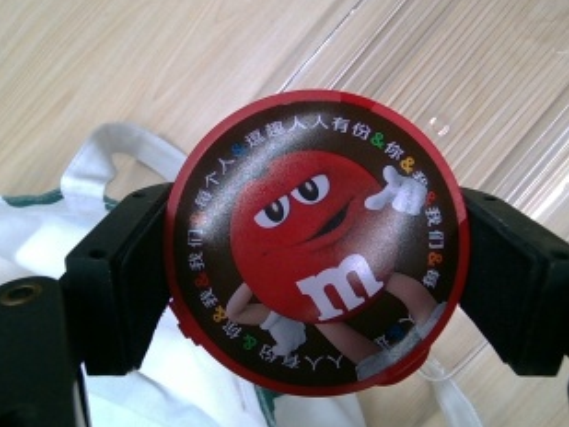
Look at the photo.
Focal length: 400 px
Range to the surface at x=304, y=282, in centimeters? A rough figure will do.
7 cm
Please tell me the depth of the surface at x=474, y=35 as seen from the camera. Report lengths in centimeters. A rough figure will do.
27 cm
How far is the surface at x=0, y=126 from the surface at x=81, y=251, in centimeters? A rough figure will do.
31 cm
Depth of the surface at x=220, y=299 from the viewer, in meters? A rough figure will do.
0.07 m
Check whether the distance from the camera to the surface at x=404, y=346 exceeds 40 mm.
yes
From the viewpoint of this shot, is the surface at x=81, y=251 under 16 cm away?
yes
